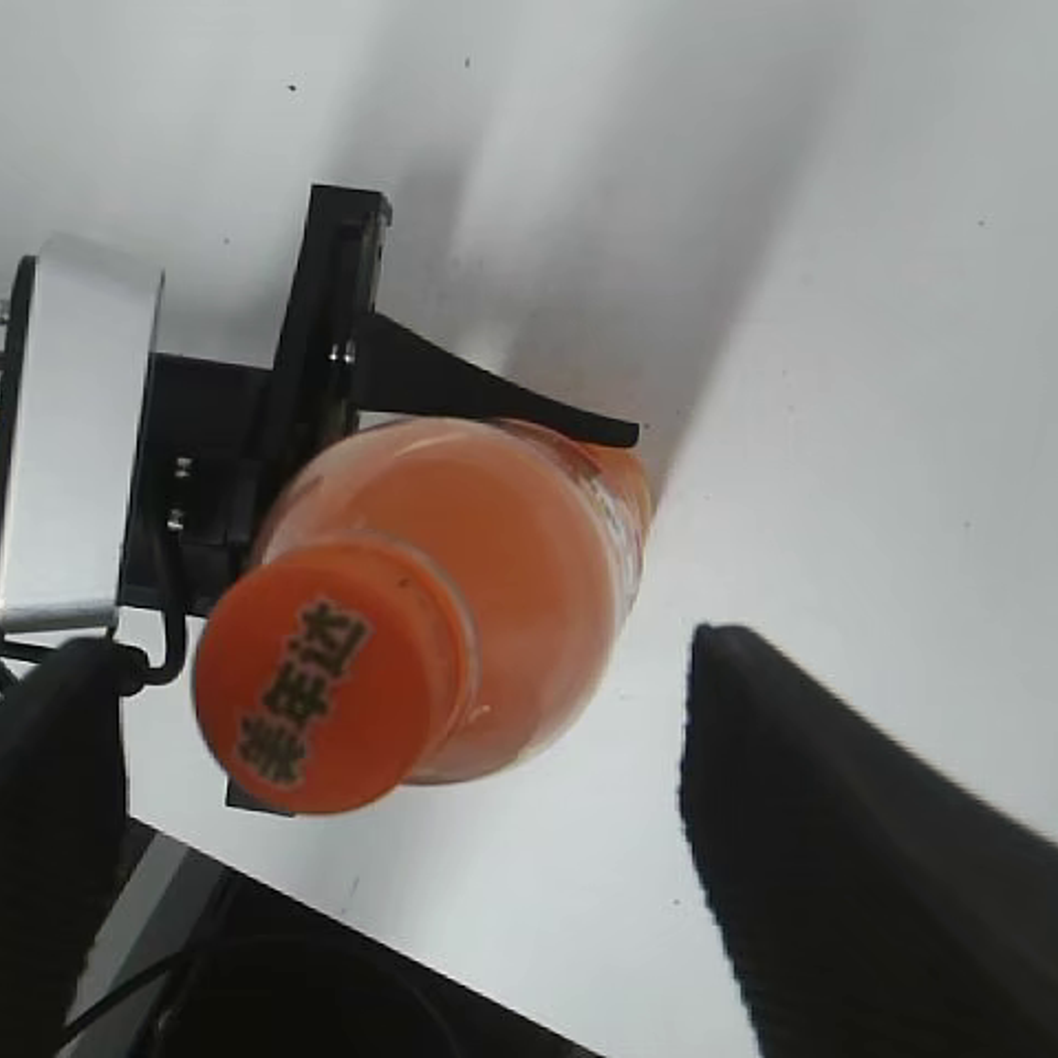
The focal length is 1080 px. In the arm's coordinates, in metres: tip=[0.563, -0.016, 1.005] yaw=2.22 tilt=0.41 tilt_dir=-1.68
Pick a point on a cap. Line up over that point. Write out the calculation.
Cap: pixel (336, 677)
Where the gripper would land: (407, 714)
Gap right in the image: about -0.007 m
Gap up in the image: about 0.004 m
Image right, in the arm's axes = (cos(yaw), sin(yaw)) = (cos(2.22), sin(2.22)) = (-0.605, 0.797)
Image up, in the arm's axes = (-sin(yaw), cos(yaw)) = (-0.797, -0.605)
Move = gap right * image right + gap up * image up = -0.007 * (-0.605, 0.797) + 0.004 * (-0.797, -0.605) = (0.001, -0.008) m
Target = tip + move = (0.563, -0.016) + (0.001, -0.008) = (0.564, -0.024) m
Distance to move = sqrt(0.001^2 + (-0.008)^2) = 0.008 m
Lined up before moving (within 0.02 m)? 0.008 < 0.02, so yes
